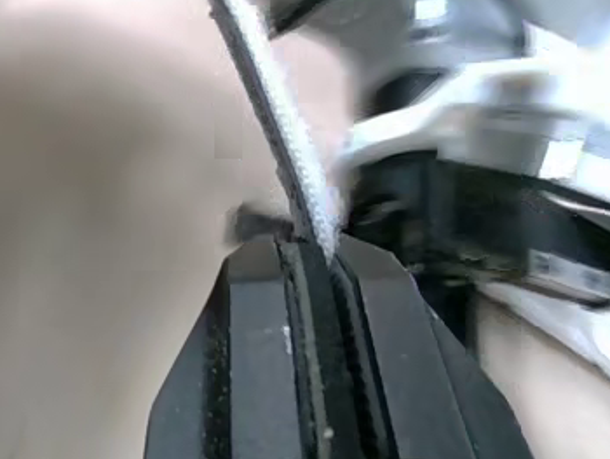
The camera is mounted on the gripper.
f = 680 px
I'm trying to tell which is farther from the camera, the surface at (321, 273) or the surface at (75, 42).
surface at (75, 42)

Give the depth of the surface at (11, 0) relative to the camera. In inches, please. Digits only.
12.1

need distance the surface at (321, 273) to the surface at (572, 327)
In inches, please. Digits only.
10.3

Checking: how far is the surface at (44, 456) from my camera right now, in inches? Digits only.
7.1

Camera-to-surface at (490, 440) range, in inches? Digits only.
2.5

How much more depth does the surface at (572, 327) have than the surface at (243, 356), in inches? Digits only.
9.7

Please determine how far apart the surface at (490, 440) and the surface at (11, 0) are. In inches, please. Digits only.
12.5

